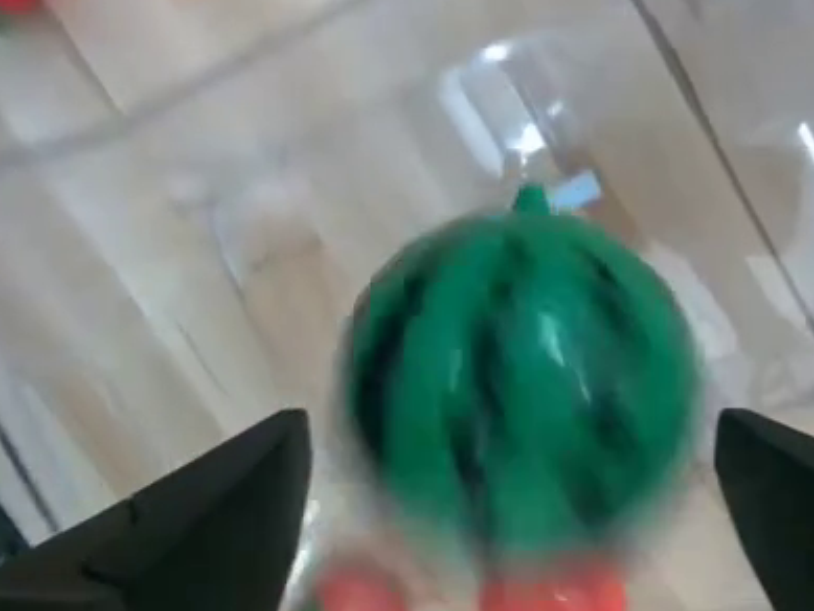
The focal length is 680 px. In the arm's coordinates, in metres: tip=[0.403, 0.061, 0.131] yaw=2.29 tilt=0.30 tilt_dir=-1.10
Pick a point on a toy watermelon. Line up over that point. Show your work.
Toy watermelon: pixel (519, 356)
Spot straight below the gripper: (553, 390)
Gap right in the image ≈ -0.007 m
Gap up in the image ≈ 0.006 m
Image right, in the arm's axes = (cos(yaw), sin(yaw)) = (cos(2.29), sin(2.29)) = (-0.659, 0.752)
Image up, in the arm's axes = (-sin(yaw), cos(yaw)) = (-0.752, -0.659)
Move = gap right × image right + gap up × image up = -0.007 × (-0.659, 0.752) + 0.006 × (-0.752, -0.659) = (0.000, -0.009) m
Target = tip + move = (0.403, 0.061) + (0.000, -0.009) = (0.403, 0.052) m
Distance to move = √(0.000² + (-0.009)²) = 0.009 m
Lined up already (within 0.02 m)? 0.009 < 0.02, so yes
